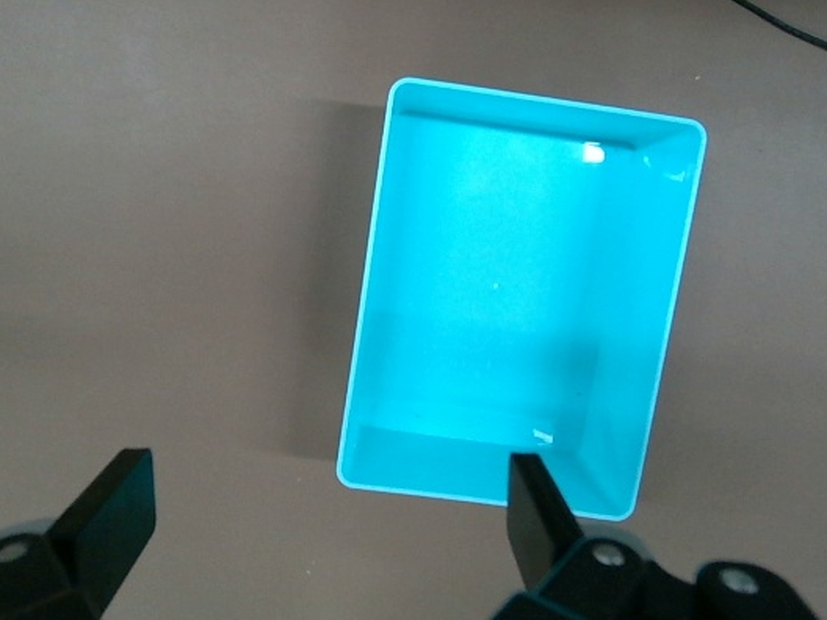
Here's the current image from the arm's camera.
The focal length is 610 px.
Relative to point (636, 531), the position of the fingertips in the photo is higher.
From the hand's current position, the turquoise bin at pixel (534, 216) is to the right.
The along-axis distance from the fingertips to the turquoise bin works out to 39.9 cm.
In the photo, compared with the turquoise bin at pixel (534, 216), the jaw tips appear lower.
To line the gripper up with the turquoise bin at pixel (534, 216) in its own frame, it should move 16.0 cm right and 4.1 cm up.
